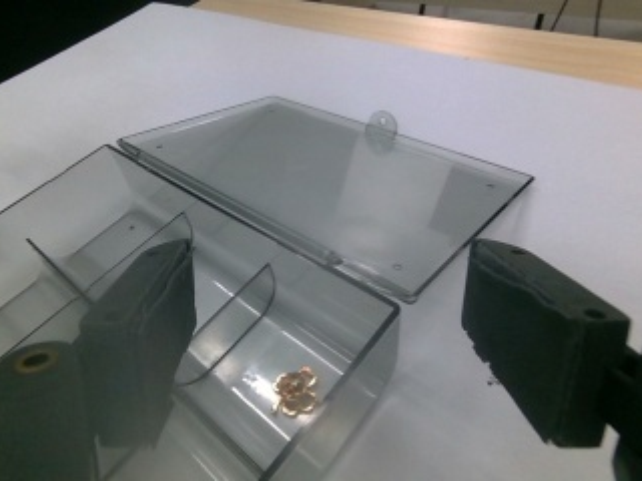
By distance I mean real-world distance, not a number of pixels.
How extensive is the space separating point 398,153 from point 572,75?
0.17 metres

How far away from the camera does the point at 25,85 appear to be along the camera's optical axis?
41.4 centimetres

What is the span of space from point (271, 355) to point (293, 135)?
0.16m

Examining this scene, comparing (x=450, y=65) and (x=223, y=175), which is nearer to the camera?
(x=223, y=175)

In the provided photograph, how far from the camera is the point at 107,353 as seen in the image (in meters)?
0.06

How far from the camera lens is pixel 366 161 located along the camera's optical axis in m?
0.26

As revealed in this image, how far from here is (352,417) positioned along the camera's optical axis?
0.15 meters

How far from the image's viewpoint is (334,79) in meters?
0.33

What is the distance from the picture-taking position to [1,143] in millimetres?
337

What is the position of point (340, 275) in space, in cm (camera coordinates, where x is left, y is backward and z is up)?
(-0.6, -14.8, -1.2)

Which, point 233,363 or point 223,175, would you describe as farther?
point 223,175

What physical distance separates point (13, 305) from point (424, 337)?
8.02 inches

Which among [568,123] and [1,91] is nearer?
[568,123]

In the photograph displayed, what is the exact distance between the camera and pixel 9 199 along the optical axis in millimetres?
282

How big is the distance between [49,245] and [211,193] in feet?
0.35

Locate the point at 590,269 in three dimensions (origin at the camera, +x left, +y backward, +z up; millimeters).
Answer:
(-113, -190, -12)

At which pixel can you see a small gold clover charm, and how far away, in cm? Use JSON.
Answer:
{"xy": [297, 389], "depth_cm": 16.8}

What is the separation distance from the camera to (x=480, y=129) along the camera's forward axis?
0.26 m
